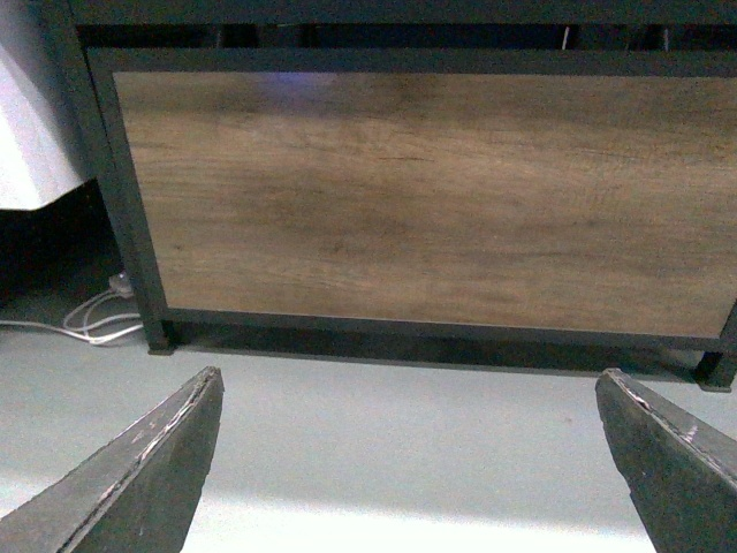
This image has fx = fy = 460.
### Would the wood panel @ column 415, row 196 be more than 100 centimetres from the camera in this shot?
No.

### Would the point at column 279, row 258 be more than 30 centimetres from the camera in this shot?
Yes.

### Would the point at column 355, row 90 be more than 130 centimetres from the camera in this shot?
No.

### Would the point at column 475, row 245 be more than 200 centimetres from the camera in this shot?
No.

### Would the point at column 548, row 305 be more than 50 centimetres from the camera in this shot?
Yes.

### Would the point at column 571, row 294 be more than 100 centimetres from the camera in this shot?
No.

